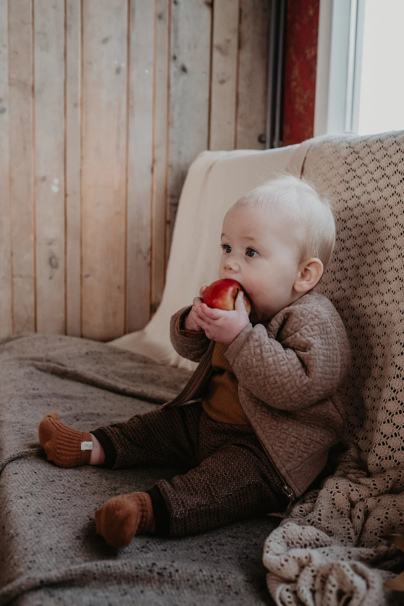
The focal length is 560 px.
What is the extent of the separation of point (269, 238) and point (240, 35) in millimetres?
1568

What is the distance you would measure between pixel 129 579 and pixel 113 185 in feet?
5.66

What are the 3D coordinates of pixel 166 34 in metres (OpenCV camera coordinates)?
(-0.14, -1.05, 2.17)

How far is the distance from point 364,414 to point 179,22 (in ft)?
5.77

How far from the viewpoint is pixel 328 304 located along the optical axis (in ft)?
3.43

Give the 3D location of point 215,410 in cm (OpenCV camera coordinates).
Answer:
(3, 21, 109)

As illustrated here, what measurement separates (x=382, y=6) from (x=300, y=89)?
0.43 m

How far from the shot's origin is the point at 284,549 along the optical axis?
753 millimetres

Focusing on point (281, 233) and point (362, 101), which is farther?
point (362, 101)

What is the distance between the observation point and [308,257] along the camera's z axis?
103cm

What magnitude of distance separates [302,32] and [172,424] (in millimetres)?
1656

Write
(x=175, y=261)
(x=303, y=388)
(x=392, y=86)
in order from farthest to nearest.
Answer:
(x=175, y=261)
(x=392, y=86)
(x=303, y=388)

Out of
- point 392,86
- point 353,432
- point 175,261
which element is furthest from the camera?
point 175,261

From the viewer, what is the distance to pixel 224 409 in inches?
41.8

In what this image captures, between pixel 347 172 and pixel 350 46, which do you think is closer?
pixel 347 172

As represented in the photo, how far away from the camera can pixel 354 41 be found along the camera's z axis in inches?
73.5

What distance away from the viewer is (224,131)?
2.30 m

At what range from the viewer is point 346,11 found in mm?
1851

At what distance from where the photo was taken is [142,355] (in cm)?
194

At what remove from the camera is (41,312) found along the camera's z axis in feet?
7.17

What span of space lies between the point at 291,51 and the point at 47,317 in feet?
4.66

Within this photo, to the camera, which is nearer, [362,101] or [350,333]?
[350,333]

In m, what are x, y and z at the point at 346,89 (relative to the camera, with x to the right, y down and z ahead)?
(0.49, -0.72, 1.89)
